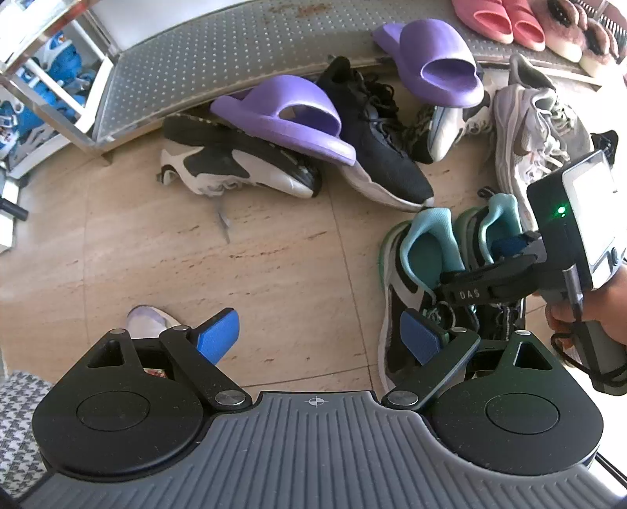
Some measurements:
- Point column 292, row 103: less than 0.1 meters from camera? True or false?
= false
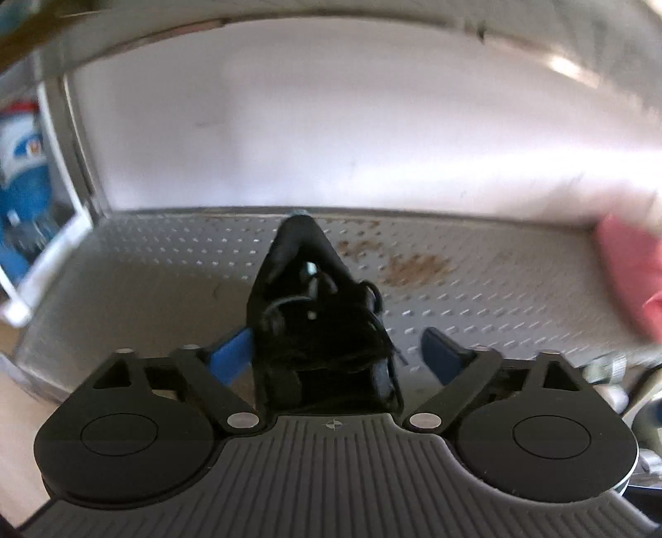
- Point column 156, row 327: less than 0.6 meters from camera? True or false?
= true
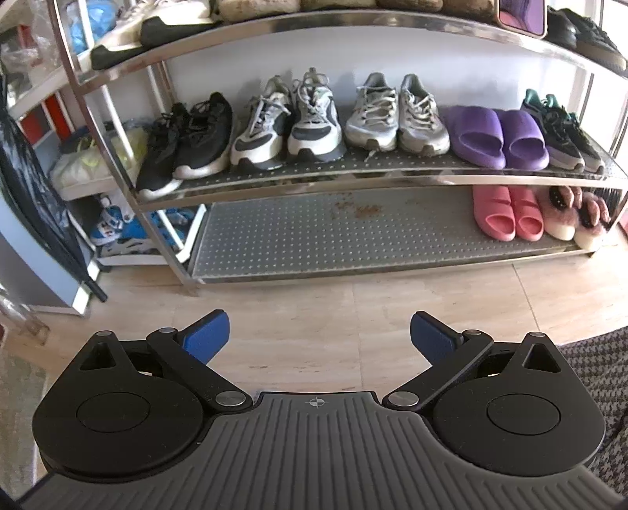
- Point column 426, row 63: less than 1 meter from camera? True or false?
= true
